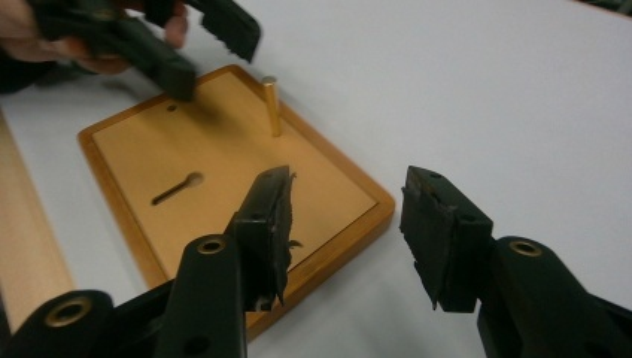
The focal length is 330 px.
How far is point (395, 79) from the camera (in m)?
0.268
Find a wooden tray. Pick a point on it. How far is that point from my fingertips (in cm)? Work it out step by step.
Where the fingertips would meet: at (341, 197), depth ~ 11.2 cm
Wooden tray: at (167, 139), depth ~ 20.1 cm
Ahead = object depth - fingertip depth = 20.1 - 11.2 = 8.9 cm
Right of the fingertips ~ -10.1 cm
Down from the fingertips ~ -3.1 cm
Distance = sqrt(ahead**2 + right**2 + down**2) = sqrt(8.9**2 + (-10.1)**2 + (-3.1)**2) = 13.8 cm
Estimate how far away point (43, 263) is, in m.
0.181
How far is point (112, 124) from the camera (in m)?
0.211
